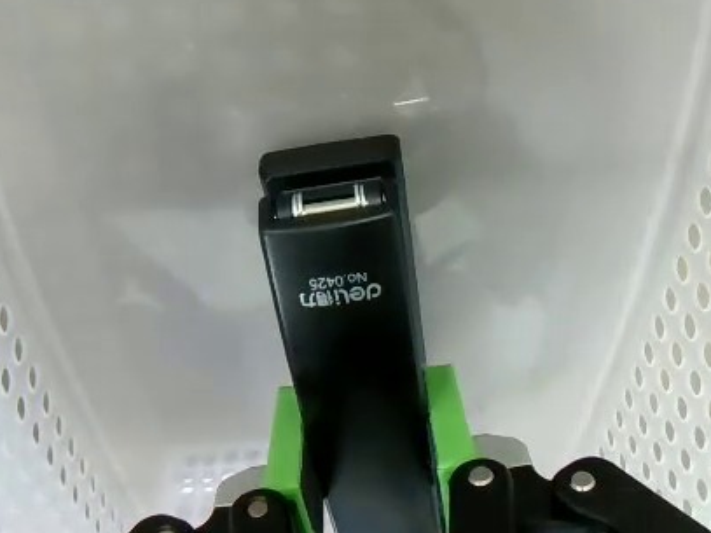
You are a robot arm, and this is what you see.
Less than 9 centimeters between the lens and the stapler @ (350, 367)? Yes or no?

no

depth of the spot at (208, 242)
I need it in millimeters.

159

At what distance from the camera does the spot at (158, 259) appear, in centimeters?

16.1

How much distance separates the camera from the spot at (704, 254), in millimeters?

158

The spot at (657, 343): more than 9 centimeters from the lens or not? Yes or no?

yes

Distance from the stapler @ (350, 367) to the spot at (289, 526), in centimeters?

3.7

